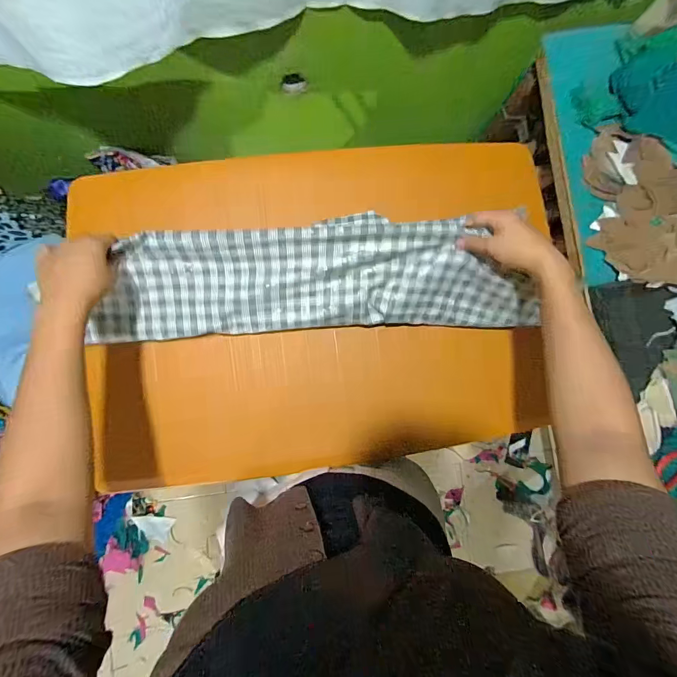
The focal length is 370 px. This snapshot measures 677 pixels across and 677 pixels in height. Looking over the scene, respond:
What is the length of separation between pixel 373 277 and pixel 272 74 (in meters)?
0.657

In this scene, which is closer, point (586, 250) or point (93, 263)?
point (93, 263)

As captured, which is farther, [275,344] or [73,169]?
[73,169]

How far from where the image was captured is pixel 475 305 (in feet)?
1.798

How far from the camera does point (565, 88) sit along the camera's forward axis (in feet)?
2.395

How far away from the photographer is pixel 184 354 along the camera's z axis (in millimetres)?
535

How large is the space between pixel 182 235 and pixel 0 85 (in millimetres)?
867

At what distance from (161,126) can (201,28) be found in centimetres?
52.2

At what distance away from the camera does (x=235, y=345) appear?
1.822 ft

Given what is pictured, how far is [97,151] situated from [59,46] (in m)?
0.479

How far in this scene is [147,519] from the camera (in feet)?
3.847

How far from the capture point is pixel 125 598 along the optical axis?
115.5 cm

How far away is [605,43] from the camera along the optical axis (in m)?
0.722

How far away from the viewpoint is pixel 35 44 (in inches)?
22.89

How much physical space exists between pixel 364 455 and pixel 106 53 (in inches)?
30.55

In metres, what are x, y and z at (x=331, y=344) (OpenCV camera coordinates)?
(-0.010, 0.010, 0.564)

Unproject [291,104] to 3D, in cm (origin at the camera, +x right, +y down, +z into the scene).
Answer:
(-11.6, -58.0, 92.0)

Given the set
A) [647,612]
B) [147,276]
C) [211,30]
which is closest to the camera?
[647,612]

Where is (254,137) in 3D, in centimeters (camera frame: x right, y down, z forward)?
(-22.3, -53.4, 98.4)

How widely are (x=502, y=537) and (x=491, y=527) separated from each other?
1.66 inches

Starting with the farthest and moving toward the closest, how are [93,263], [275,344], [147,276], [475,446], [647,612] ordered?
1. [475,446]
2. [275,344]
3. [147,276]
4. [93,263]
5. [647,612]

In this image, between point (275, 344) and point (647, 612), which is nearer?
point (647, 612)

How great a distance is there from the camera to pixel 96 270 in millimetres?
398
